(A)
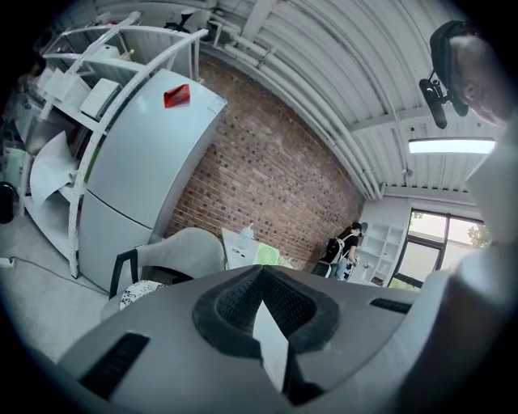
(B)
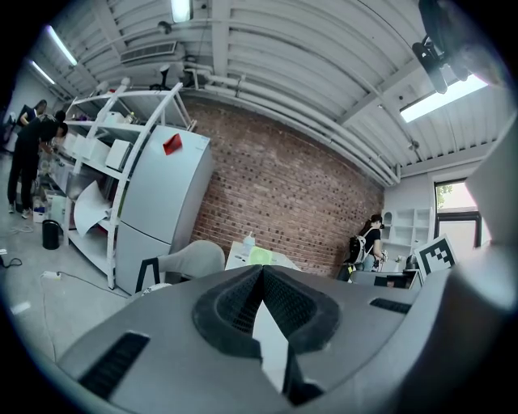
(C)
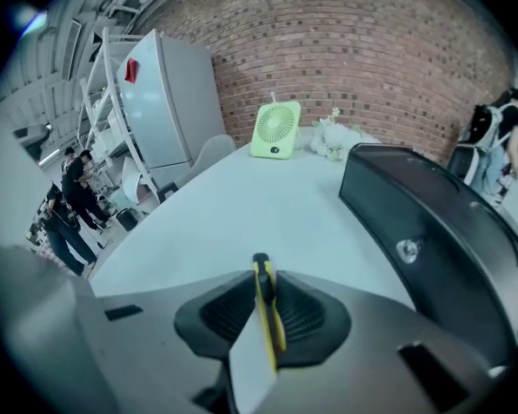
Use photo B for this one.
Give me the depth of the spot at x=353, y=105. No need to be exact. Maybe 122 centimetres.
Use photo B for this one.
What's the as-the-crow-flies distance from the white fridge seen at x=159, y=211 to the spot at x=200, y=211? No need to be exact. 64 centimetres
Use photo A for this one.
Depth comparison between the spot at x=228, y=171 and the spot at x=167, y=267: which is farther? The spot at x=228, y=171 sits farther back.
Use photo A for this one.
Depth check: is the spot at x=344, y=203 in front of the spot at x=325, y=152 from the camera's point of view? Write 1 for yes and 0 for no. 0
